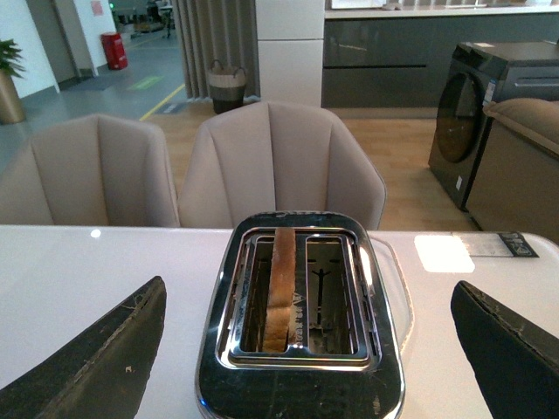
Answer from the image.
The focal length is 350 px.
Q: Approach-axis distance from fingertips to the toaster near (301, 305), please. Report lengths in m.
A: 0.144
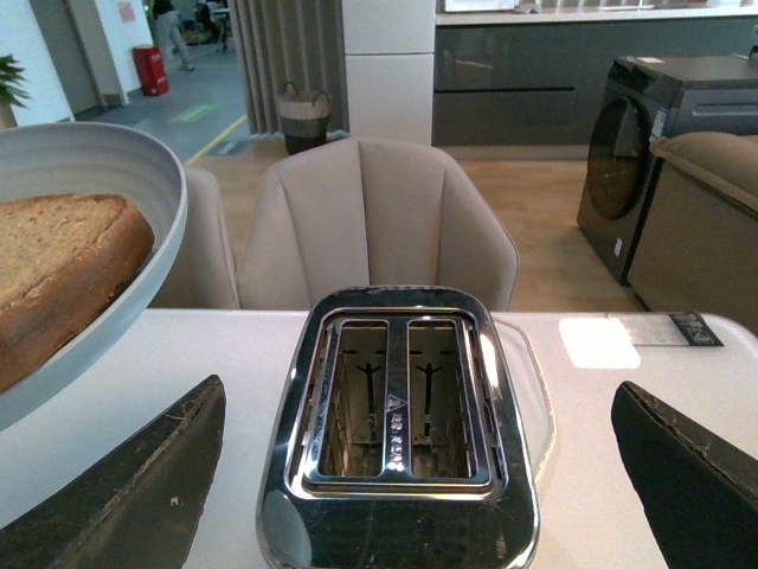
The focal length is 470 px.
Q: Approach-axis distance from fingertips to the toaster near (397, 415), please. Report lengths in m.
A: 0.143
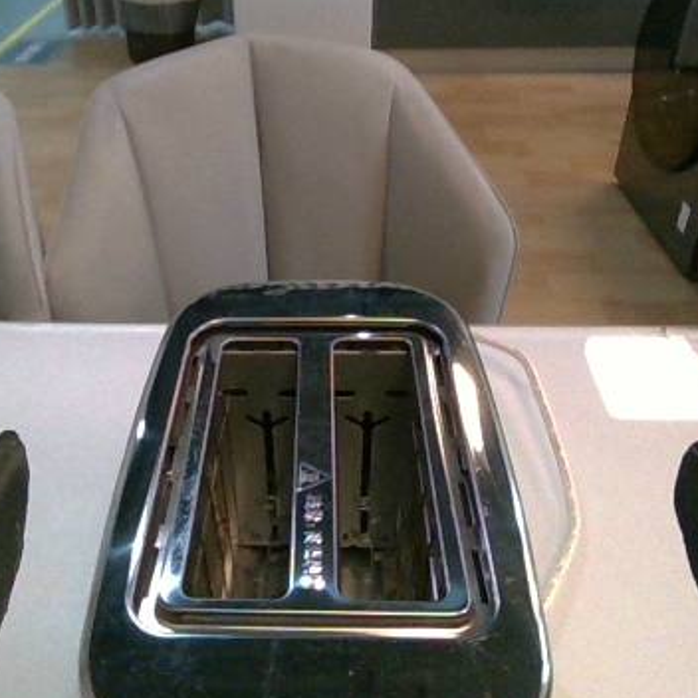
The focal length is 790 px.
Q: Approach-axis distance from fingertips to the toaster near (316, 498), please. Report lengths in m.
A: 0.144
